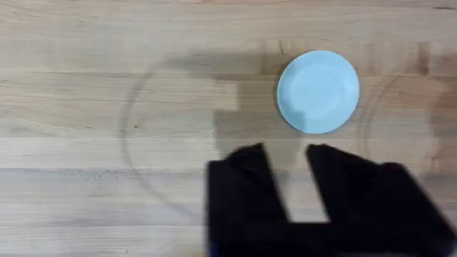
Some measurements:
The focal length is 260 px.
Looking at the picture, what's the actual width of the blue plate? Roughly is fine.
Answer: about 0.12 m
